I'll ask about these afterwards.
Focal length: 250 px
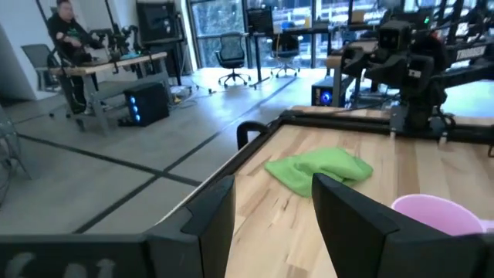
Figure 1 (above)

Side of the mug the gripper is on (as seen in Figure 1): left
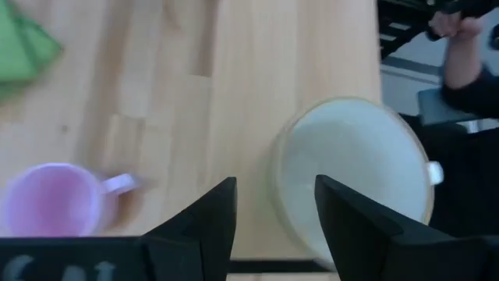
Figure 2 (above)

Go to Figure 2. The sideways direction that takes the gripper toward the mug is left.
